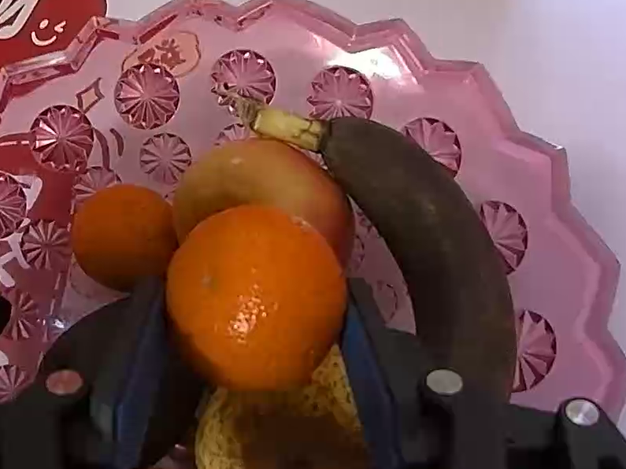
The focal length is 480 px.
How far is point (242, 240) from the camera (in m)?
0.103
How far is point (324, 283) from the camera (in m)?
0.102
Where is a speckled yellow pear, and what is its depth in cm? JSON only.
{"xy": [290, 466], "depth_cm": 11.3}
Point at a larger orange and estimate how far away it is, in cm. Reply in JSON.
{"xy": [255, 297], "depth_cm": 9.6}
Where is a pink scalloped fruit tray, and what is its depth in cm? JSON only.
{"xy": [550, 167], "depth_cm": 14.5}
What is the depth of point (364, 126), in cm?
16.7
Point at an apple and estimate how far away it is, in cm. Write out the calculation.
Location: (251, 175)
Opposite edges: (178, 183), (351, 207)
Apparent size = √((351 - 178)² + (207 - 183)²) = 175 px
Real size ≈ 6.1 cm
Depth = focal length × real size / apparent size = 480 × 6.1 / 175 = 16.7 cm
